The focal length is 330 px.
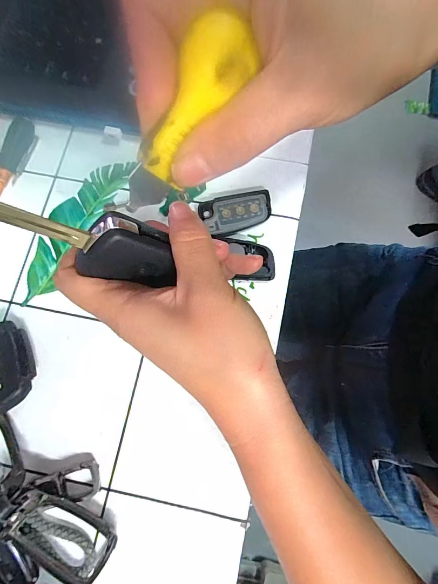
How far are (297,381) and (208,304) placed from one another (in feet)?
1.04

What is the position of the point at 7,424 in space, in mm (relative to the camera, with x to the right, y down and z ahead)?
(-163, 103, 252)

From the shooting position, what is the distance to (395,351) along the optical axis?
0.30 meters

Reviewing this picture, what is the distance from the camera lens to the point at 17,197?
0.998 feet

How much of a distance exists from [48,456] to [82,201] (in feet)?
0.70

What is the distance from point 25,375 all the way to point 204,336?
0.601 feet

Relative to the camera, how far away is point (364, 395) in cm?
33.1

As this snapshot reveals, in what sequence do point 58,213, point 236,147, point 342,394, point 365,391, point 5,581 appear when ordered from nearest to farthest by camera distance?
point 236,147, point 5,581, point 58,213, point 365,391, point 342,394

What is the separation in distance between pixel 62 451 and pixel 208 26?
0.899 ft

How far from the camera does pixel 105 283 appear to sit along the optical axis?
0.482ft

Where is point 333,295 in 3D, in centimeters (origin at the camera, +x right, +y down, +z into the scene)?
(14.0, 0.5, 39.6)

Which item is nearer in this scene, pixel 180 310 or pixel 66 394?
pixel 180 310

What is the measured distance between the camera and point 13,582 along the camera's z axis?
21.5 centimetres

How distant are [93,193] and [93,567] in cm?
29.2

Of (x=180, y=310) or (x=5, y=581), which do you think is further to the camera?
(x=5, y=581)

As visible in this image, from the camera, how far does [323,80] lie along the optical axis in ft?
0.36

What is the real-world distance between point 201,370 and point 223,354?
12 mm

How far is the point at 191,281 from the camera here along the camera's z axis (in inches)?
5.61

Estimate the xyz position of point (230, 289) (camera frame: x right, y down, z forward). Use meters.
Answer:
(0.005, -0.001, 0.144)

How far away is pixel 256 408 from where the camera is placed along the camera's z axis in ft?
0.45

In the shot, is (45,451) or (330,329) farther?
(330,329)

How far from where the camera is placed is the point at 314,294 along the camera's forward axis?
1.322ft

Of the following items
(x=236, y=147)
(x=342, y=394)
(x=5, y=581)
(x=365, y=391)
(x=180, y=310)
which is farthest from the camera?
(x=342, y=394)
